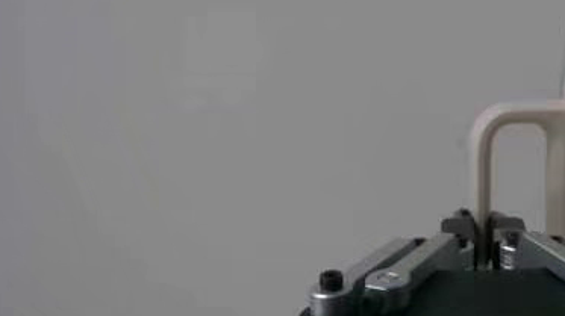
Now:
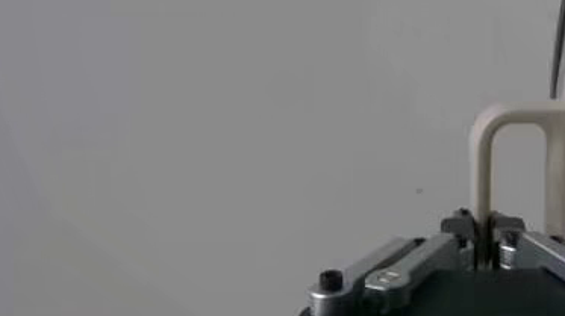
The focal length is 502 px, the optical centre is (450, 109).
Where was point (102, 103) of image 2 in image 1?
out of view
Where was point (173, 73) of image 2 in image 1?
out of view
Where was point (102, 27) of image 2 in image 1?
out of view
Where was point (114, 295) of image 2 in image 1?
[112, 205]
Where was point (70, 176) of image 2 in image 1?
[83, 66]
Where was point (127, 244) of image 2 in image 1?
[135, 150]
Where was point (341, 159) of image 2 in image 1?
[384, 91]
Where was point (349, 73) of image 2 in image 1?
out of view
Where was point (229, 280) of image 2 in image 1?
[241, 206]
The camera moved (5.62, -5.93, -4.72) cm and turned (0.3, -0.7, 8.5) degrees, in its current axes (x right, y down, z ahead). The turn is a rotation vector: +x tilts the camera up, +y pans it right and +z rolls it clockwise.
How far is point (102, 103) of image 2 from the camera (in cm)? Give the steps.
Same point in image 1: out of view, so can't triangulate
Depth ≈ 53.7 cm
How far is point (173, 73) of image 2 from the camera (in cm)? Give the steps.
Same point in image 1: out of view, so can't triangulate
Depth ≈ 53.3 cm
